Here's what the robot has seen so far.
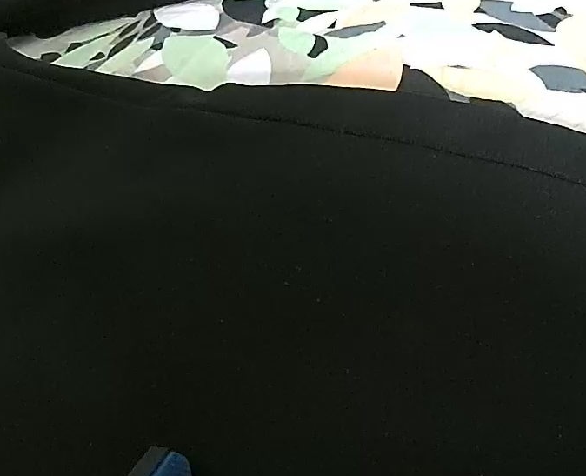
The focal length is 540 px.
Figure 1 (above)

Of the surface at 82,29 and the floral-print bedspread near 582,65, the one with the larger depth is the surface at 82,29.
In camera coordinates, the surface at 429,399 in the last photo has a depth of 10.6 cm.
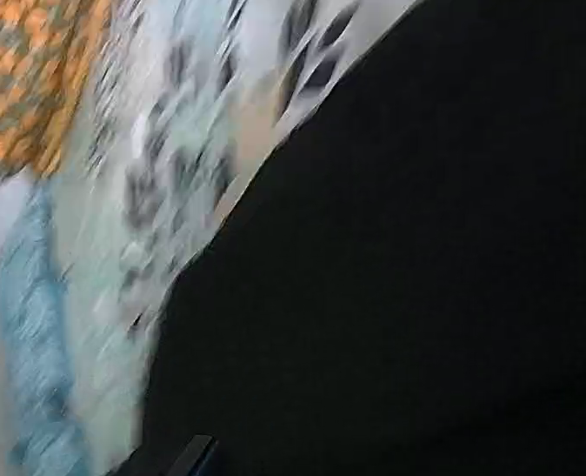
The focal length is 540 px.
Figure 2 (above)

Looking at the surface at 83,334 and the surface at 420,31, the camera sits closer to the surface at 420,31.
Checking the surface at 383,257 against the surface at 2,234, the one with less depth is the surface at 383,257.
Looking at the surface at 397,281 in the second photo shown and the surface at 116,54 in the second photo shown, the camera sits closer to the surface at 397,281 in the second photo shown.
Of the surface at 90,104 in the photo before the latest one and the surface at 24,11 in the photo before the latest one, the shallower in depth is the surface at 90,104 in the photo before the latest one.
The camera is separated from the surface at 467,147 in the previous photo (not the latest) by 14.8 cm.
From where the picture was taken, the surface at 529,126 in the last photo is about 13.4 cm away.
